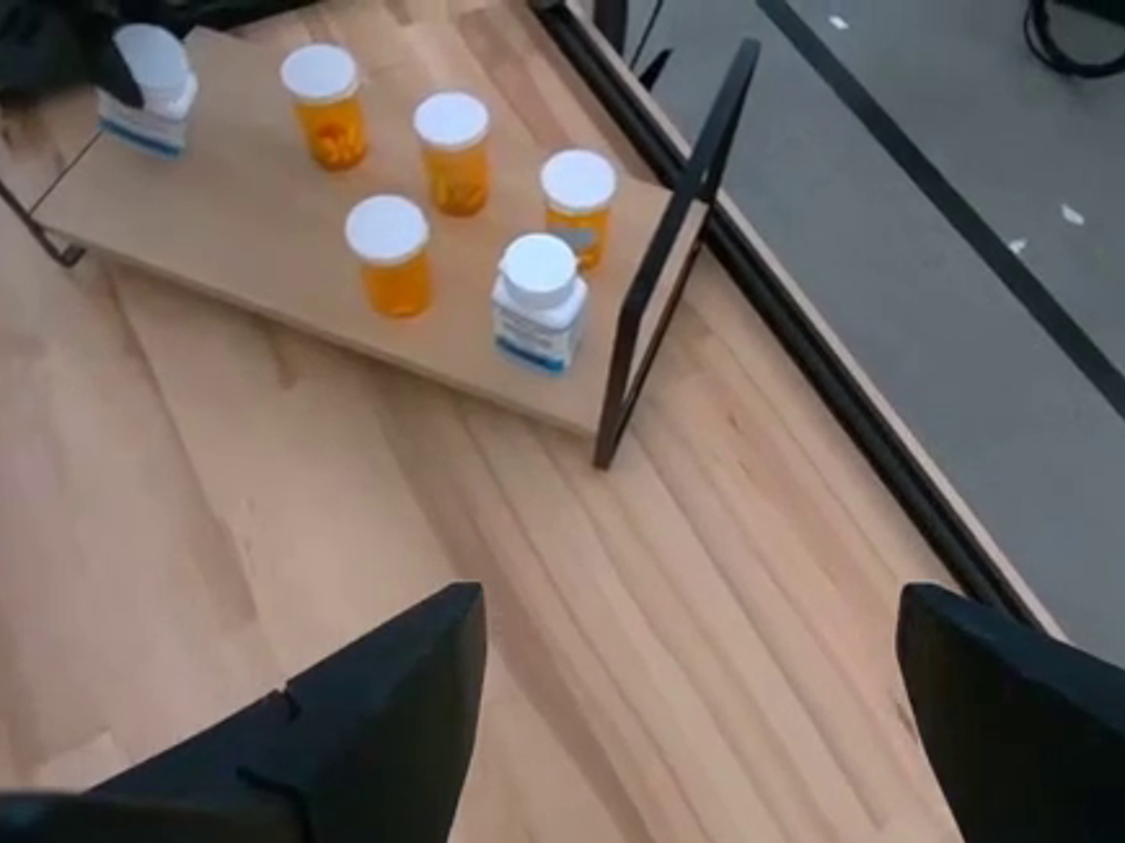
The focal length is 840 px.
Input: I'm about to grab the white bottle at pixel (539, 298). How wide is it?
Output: 5.0 centimeters
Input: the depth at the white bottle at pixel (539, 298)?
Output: 45.4 centimeters
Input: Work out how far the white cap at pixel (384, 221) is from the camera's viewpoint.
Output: 47.7 centimeters
